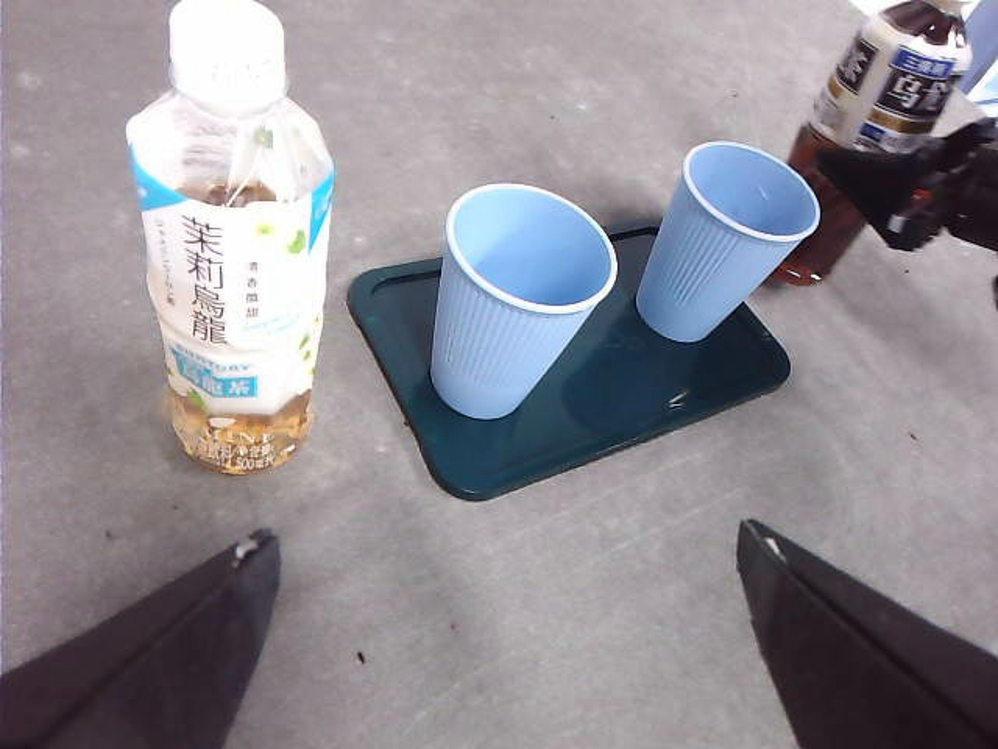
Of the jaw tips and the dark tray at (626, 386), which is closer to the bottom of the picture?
the jaw tips
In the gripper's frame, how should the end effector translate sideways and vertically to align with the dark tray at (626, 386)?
right: 3 inches, down: 4 inches
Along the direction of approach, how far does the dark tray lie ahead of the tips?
roughly 12 inches
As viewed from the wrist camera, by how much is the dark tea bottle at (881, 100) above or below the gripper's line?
up: 3 inches
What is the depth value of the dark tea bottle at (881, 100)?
roughly 16 inches
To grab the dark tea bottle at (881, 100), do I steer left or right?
right
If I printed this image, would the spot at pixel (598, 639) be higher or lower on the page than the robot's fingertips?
lower
